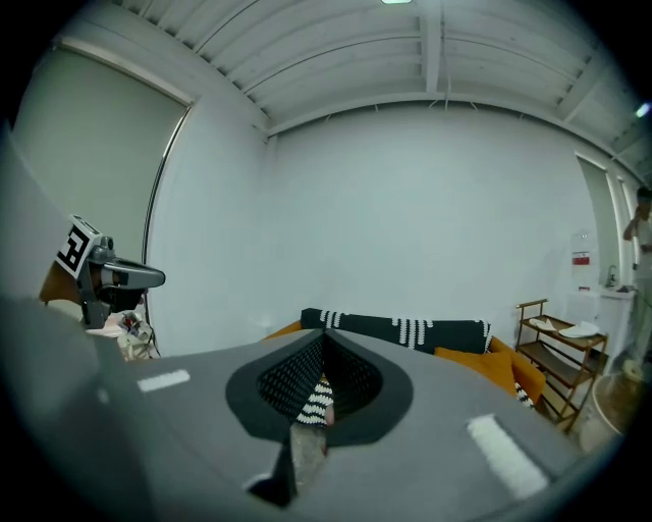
(1) Distance from camera: which is greater, the spot at (x=292, y=192) or the spot at (x=426, y=250)?
Solution: The spot at (x=292, y=192) is more distant.
(2) For the log: distance between the spot at (x=391, y=285) and the spot at (x=295, y=281)?
Solution: Best guess: 0.88 m.
(3) If you measured straight from the spot at (x=295, y=120) to the spot at (x=390, y=333) with a ruler, what would you get?
Solution: Just about 2.31 m.
(4) am i right that the spot at (x=295, y=120) is further from camera than the spot at (x=390, y=333)
Yes or no?
Solution: yes
(5) Which one is deeper in the image, the spot at (x=330, y=194) or the spot at (x=391, y=285)?
Solution: the spot at (x=330, y=194)
(6) How far is the spot at (x=295, y=281) from me, looking through this camera?
Solution: 1.48 m.
